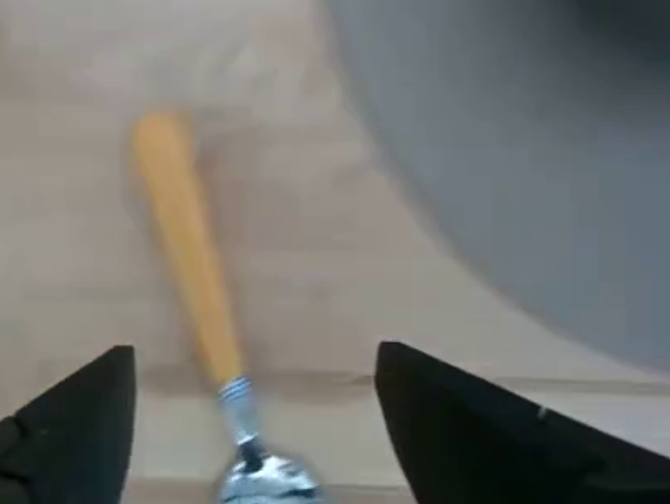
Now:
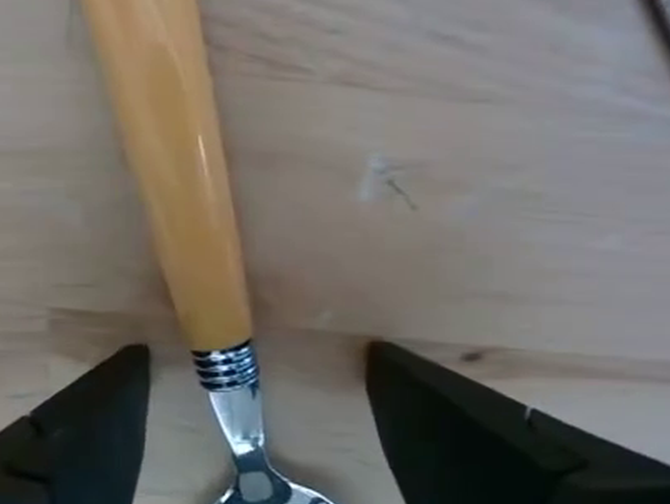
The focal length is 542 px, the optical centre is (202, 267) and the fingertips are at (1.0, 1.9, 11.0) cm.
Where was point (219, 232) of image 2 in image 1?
[221, 310]
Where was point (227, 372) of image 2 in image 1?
[233, 393]
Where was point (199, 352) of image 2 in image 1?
[217, 383]
